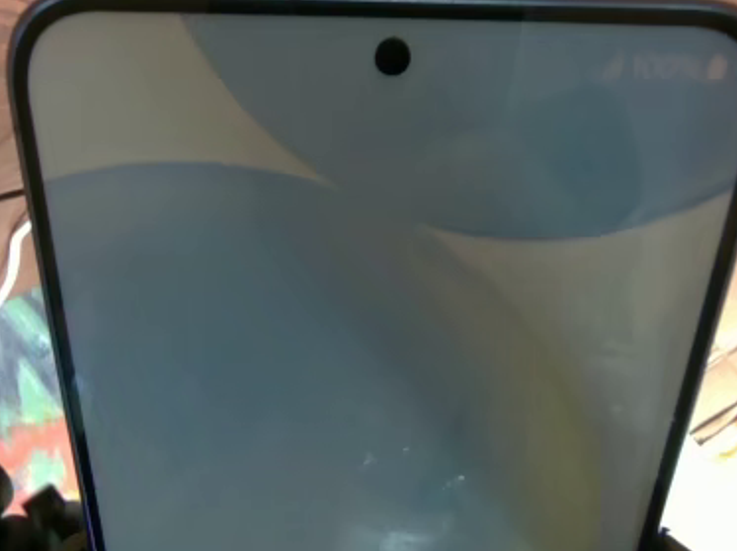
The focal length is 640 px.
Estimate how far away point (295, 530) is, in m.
0.082
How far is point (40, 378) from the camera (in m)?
1.110
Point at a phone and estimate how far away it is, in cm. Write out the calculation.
Position in the image: (390, 194)
Opposite edges: (54, 341), (710, 341)
Apparent size = 710 - 54 = 656 px
Physical size ≈ 7.3 cm
Depth = focal length * physical size / apparent size = 640 * 7.3 / 656 = 7.1 cm
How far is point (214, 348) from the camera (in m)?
0.072
